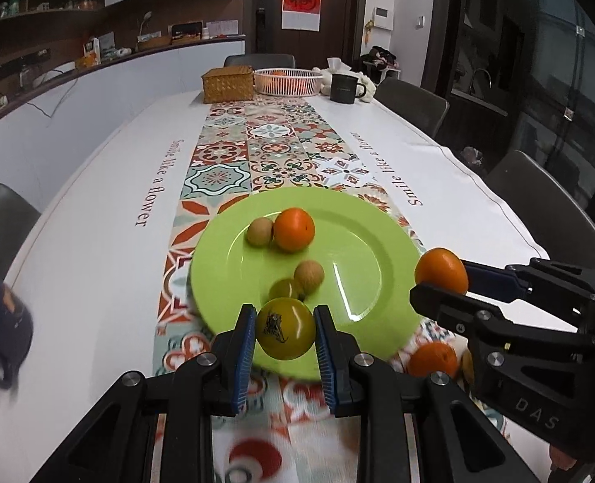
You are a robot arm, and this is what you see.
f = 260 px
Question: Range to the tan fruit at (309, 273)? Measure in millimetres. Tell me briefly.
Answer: From where the picture was taken, the tan fruit at (309, 273) is about 208 millimetres away.

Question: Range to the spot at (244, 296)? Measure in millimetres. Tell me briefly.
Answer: From where the picture was taken, the spot at (244, 296) is about 208 millimetres away.

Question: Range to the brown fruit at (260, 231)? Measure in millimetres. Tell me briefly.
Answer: From where the picture was taken, the brown fruit at (260, 231) is about 238 millimetres away.

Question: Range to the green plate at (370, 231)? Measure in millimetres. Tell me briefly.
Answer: From where the picture was taken, the green plate at (370, 231) is about 271 millimetres away.

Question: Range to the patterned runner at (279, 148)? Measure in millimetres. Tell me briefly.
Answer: From where the picture was taken, the patterned runner at (279, 148) is about 435 millimetres away.

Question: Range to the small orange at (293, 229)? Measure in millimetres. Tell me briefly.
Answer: From where the picture was taken, the small orange at (293, 229) is about 231 millimetres away.

